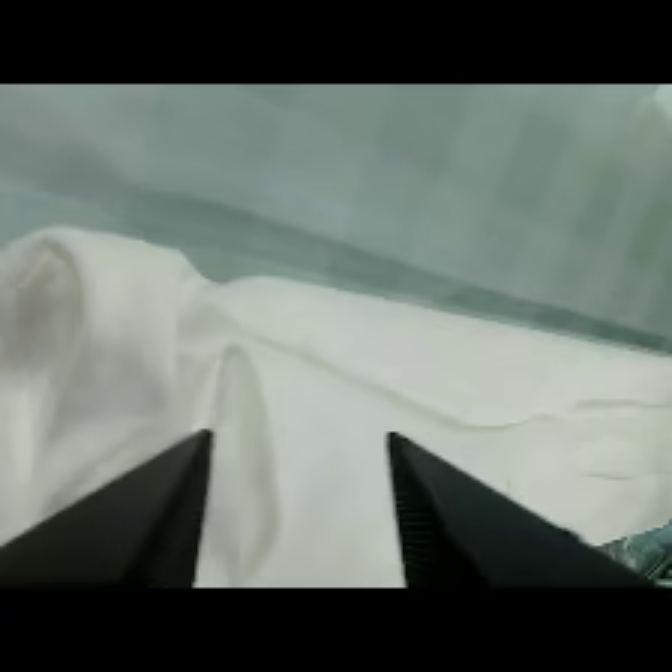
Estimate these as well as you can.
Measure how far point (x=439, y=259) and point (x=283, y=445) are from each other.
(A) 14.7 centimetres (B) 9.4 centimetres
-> (B)
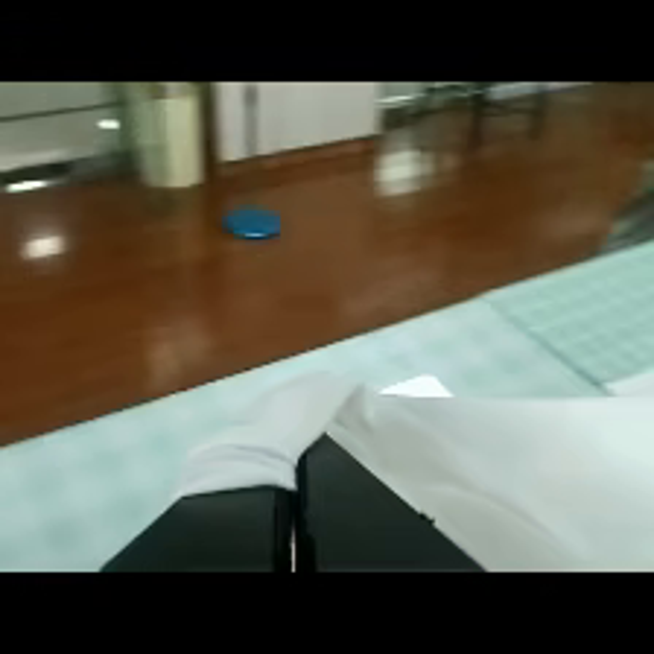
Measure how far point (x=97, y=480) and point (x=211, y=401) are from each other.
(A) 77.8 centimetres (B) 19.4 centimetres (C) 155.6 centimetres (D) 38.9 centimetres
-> (B)
